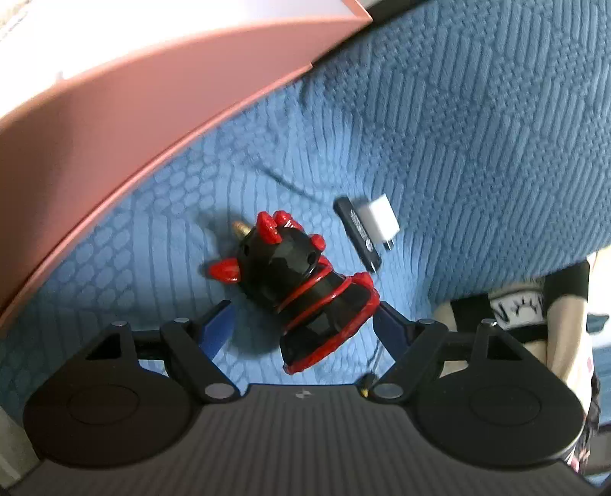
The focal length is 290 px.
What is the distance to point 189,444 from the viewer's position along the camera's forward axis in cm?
4.2

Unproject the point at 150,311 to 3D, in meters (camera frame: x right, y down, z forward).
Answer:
(-0.091, 0.042, 0.146)

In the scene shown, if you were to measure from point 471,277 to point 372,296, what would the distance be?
273mm

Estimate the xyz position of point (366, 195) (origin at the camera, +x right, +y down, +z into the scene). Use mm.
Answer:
(71, -52, 332)

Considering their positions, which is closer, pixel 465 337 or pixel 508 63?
pixel 465 337

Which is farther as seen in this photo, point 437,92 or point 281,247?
point 437,92

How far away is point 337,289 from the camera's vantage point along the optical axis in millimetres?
148

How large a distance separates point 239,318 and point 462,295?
32.5cm

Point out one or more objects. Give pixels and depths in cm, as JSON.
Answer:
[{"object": "black-and-red spiked toy", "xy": [302, 282], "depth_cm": 14.9}, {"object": "white charger", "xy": [382, 219], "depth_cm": 29.8}, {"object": "blue textured cover", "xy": [477, 134], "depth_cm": 24.6}, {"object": "black stick", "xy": [357, 239], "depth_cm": 28.8}]

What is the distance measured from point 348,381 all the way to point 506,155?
280 mm

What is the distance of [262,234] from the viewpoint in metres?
0.151

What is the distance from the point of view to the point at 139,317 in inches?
5.55

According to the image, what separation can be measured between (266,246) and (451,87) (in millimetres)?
239

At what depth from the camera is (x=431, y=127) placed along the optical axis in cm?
26.6

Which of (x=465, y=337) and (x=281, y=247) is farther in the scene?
(x=281, y=247)

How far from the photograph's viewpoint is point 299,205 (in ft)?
0.829

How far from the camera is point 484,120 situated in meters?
0.233

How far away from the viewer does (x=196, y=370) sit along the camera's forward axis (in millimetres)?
68
